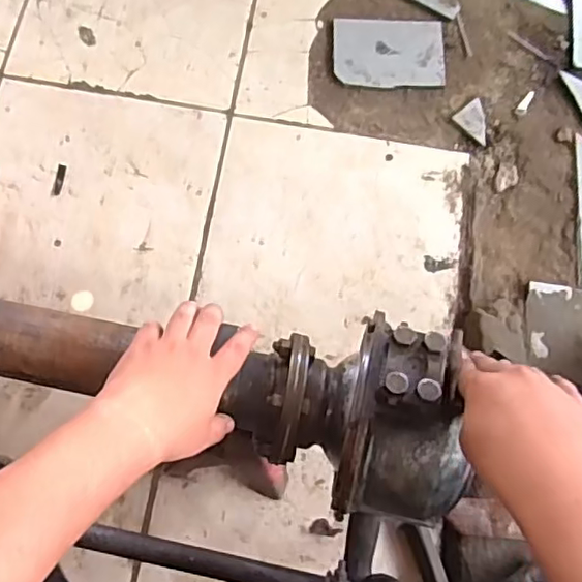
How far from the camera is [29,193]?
0.932m

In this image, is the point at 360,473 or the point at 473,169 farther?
the point at 473,169

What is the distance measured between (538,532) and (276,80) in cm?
82.1

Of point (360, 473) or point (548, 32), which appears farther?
point (548, 32)

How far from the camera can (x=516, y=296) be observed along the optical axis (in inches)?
37.73

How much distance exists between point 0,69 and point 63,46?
0.367ft

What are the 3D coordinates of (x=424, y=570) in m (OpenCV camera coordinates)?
(0.169, 0.360, 0.824)

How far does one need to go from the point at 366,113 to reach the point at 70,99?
486mm

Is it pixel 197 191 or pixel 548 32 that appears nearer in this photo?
pixel 197 191

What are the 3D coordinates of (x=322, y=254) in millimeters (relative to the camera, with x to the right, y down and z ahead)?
(45, -56, 953)

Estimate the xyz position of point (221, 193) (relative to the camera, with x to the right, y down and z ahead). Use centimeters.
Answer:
(-11.1, -15.4, 96.7)

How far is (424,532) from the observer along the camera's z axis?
0.831 m

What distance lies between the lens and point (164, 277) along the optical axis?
92.5cm

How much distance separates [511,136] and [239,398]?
71.3cm

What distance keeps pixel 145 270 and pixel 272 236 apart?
0.203 m

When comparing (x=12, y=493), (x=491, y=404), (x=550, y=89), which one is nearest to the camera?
(x=12, y=493)

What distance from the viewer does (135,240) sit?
3.062 feet

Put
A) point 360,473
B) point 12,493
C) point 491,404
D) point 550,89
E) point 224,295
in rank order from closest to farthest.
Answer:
point 12,493 < point 491,404 < point 360,473 < point 224,295 < point 550,89

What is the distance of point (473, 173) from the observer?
1011 mm

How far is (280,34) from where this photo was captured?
3.420 ft

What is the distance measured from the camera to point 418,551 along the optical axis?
0.831 metres

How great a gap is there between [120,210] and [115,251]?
0.223 feet

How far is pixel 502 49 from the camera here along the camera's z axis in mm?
1071
